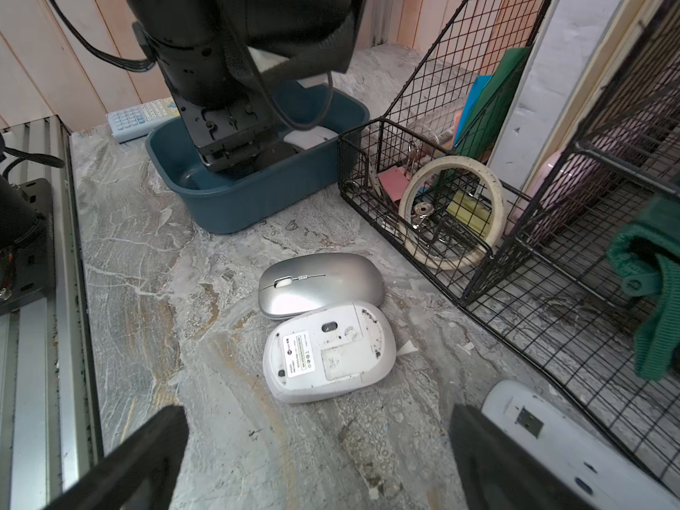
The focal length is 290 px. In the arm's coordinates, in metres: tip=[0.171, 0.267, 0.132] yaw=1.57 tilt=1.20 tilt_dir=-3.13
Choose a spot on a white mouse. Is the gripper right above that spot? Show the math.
White mouse: at (329, 351)
Going straight down, the gripper lands at: (331, 478)
Offset right in the image ≈ 0.001 m
Offset up in the image ≈ 0.067 m
Image right, in the arm's axes = (cos(yaw), sin(yaw)) = (cos(1.57), sin(1.57)) = (0.001, 1.000)
Image up, in the arm's axes = (-sin(yaw), cos(yaw)) = (-1.000, 0.001)
Move = offset right × image right + offset up × image up = 0.001 × (0.001, 1.000) + 0.067 × (-1.000, 0.001) = (-0.067, 0.001) m
Target = tip + move = (0.171, 0.267) + (-0.067, 0.001) = (0.104, 0.268) m
Length of the move = √((-0.067)² + 0.001²) = 0.067 m
Lined up (within 0.02 m)? 0.067 ≥ 0.02, so no
